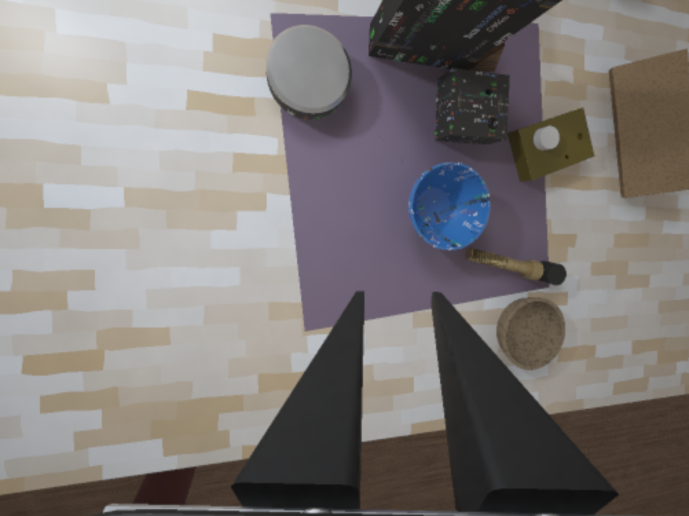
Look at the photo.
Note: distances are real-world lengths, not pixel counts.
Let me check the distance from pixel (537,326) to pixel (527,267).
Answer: roughly 3.6 in
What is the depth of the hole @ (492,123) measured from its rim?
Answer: roughly 0.3 in
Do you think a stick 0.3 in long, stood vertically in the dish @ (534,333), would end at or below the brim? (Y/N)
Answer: Y
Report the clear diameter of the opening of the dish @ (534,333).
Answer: roughly 3.4 in
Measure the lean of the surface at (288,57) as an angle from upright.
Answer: roughly 90 deg
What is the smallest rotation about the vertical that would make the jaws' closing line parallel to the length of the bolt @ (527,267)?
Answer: roughly 14 deg
